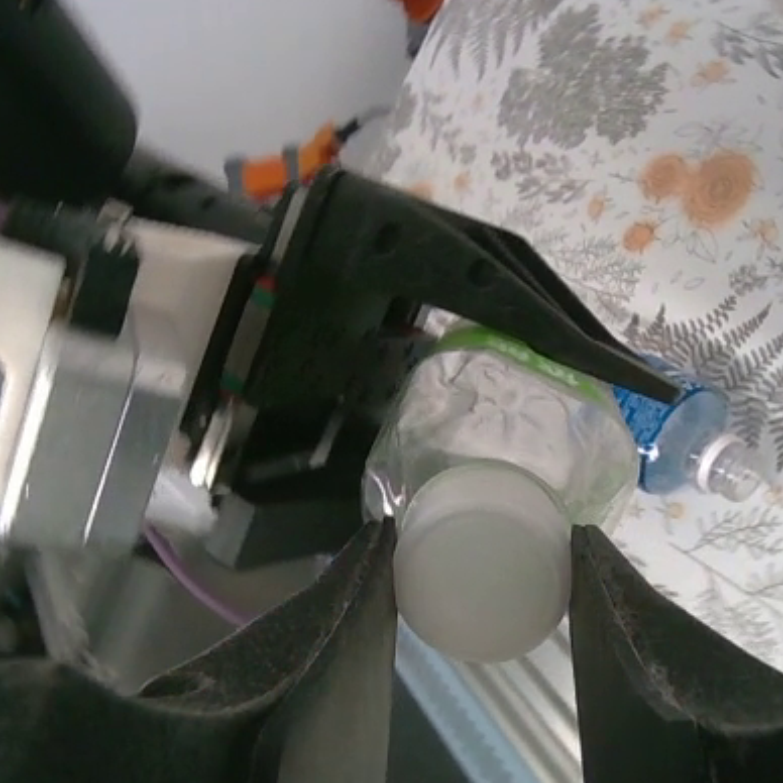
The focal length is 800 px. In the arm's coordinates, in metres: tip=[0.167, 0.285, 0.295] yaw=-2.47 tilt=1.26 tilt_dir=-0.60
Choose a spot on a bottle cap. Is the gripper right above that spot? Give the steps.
Bottle cap: at (477, 562)
Where the gripper would land: (487, 536)
Gap right in the picture ≈ 0.007 m
Gap up in the picture ≈ -0.006 m
Picture right, in the arm's axes = (cos(yaw), sin(yaw)) = (cos(-2.47), sin(-2.47)) = (-0.783, -0.622)
Picture up, in the arm's axes = (-sin(yaw), cos(yaw)) = (0.622, -0.783)
Move = gap right × picture right + gap up × picture up = 0.007 × (-0.783, -0.622) + (-0.006) × (0.622, -0.783) = (-0.009, 0.000) m
Goal = tip + move = (0.167, 0.285) + (-0.009, 0.000) = (0.158, 0.285) m
Length of the move = √((-0.009)² + 0.000²) = 0.009 m
Lined up (within 0.02 m)? 0.009 < 0.02, so yes
